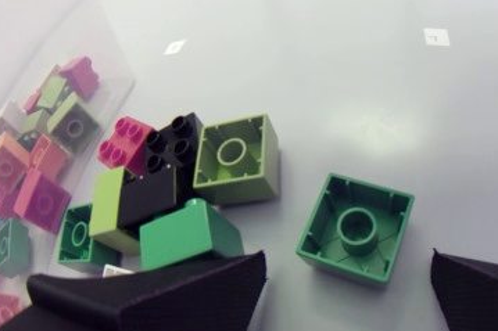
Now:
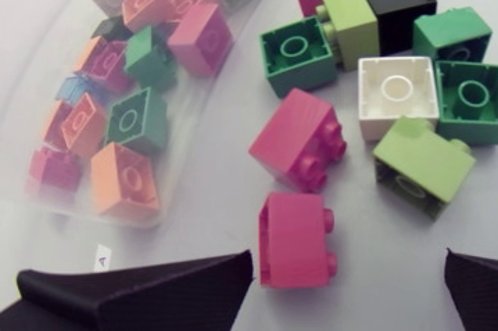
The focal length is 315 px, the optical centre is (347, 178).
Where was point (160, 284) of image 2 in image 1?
on the gripper
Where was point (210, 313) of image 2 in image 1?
on the gripper
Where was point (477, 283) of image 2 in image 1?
on the gripper
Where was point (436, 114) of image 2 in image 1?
out of view
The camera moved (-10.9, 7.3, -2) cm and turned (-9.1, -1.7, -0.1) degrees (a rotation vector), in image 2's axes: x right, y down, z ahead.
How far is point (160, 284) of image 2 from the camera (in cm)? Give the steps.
Match in image 1: it moves with the camera, so can't triangulate
Estimated depth ≈ 5.3 cm
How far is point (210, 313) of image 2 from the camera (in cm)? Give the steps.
Match in image 1: it moves with the camera, so can't triangulate
Estimated depth ≈ 7.4 cm
